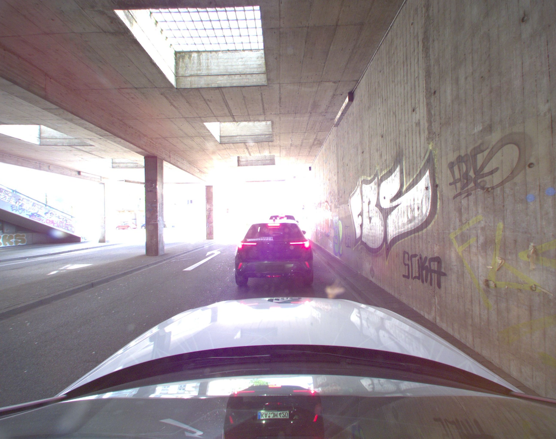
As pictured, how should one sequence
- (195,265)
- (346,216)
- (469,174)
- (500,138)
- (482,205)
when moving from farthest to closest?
(195,265)
(346,216)
(469,174)
(482,205)
(500,138)

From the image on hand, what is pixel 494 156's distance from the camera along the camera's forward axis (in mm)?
1987

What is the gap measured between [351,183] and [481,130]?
3820 mm

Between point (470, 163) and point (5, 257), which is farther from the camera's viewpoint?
point (5, 257)

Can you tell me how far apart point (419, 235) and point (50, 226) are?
20.0 metres

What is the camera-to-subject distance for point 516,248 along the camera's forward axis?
1819 mm

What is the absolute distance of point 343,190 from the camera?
6771mm

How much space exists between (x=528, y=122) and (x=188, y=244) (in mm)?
13119

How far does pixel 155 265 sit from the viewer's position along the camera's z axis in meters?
7.12

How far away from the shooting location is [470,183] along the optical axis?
224cm

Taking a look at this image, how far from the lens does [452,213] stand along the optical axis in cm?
248

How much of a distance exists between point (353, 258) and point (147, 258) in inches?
293

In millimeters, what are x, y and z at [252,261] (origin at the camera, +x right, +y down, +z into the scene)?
(-625, 902, 4431)

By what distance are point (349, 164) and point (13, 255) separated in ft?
52.3

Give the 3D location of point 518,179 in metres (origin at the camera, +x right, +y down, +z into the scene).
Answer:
(2.04, -0.33, 1.79)

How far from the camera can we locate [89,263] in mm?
7773

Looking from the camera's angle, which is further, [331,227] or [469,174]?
[331,227]

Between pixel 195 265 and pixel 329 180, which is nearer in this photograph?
pixel 195 265

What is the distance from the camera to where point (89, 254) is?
1011 cm

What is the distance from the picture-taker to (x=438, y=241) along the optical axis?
2.71m

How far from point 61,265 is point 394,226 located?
10.9 metres

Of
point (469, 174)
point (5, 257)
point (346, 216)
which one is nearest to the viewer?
point (469, 174)

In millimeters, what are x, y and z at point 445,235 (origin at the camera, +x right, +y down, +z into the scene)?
(2041, 207, 2600)
